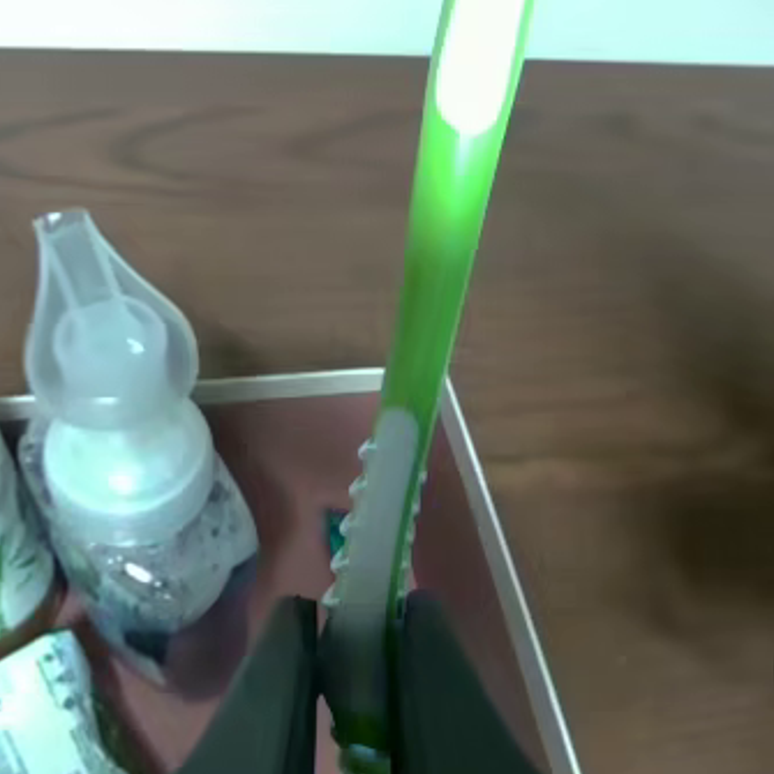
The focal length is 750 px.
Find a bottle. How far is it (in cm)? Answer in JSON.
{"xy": [137, 497], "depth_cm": 18.1}
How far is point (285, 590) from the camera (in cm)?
29.6
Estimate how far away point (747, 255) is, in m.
0.45
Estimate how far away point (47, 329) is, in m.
0.16
